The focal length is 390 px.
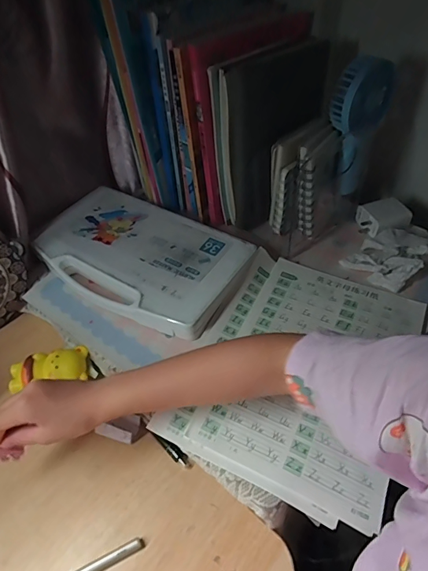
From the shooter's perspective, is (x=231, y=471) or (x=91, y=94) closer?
(x=231, y=471)

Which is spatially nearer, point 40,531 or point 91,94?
point 40,531

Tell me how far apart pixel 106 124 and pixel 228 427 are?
1.483 ft

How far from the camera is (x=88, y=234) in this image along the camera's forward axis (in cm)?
54.8

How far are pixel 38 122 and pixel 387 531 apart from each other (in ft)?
1.91

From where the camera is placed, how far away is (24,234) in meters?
0.52

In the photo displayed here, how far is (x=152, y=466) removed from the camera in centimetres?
40.7

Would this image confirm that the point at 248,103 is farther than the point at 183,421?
Yes

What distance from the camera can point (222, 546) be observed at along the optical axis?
0.36 m

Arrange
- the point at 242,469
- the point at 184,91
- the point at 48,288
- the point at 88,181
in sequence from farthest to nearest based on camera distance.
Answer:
1. the point at 88,181
2. the point at 48,288
3. the point at 184,91
4. the point at 242,469

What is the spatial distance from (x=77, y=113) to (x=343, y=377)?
1.606ft

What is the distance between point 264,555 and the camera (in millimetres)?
354

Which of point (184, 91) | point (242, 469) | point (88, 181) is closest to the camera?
point (242, 469)

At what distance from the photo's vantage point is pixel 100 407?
0.35 m

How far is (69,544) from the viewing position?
1.210 feet

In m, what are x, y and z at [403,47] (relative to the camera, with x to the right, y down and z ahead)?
(0.260, -0.324, 0.539)

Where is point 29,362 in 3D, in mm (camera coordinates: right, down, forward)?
(-215, 90, 458)

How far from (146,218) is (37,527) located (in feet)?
1.26

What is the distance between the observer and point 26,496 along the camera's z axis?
1.304ft

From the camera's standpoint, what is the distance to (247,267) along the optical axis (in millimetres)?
501

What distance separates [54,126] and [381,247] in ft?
1.52

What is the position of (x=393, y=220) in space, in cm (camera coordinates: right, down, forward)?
(24.8, -9.0, 54.8)

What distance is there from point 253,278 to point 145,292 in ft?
0.45
